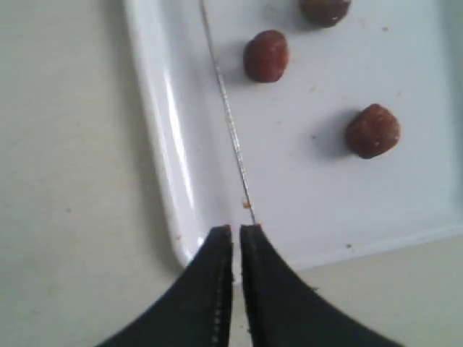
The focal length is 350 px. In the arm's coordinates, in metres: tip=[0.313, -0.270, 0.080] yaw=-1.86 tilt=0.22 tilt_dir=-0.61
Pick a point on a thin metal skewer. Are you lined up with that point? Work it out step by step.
Thin metal skewer: pixel (230, 122)
Where the gripper would land: (221, 186)
Gap right in the image ≈ 0.005 m
Gap up in the image ≈ 0.038 m
Image right, in the arm's axes = (cos(yaw), sin(yaw)) = (cos(-1.86), sin(-1.86)) = (-0.285, -0.958)
Image up, in the arm's axes = (-sin(yaw), cos(yaw)) = (0.958, -0.285)
Move = gap right × image right + gap up × image up = 0.005 × (-0.285, -0.958) + 0.038 × (0.958, -0.285) = (0.035, -0.016) m
New position = tip + move = (0.313, -0.270) + (0.035, -0.016) = (0.348, -0.286) m
Distance to move = √(0.035² + (-0.016)²) = 0.038 m
Lined up (within 0.02 m)? 0.038 ≥ 0.02, so no
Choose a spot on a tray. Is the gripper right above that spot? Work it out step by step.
Tray: pixel (330, 205)
Where the gripper would land: (221, 186)
Gap right in the image ≈ 0.066 m
Gap up in the image ≈ -0.012 m
Image right, in the arm's axes = (cos(yaw), sin(yaw)) = (cos(-1.86), sin(-1.86)) = (-0.285, -0.958)
Image up, in the arm's axes = (-sin(yaw), cos(yaw)) = (0.958, -0.285)
Move = gap right × image right + gap up × image up = 0.066 × (-0.285, -0.958) + (-0.012) × (0.958, -0.285) = (-0.030, -0.060) m
New position = tip + move = (0.313, -0.270) + (-0.030, -0.060) = (0.283, -0.330) m
Distance to move = √((-0.030)² + (-0.060)²) = 0.067 m
Lined up (within 0.02 m)? 0.067 ≥ 0.02, so no
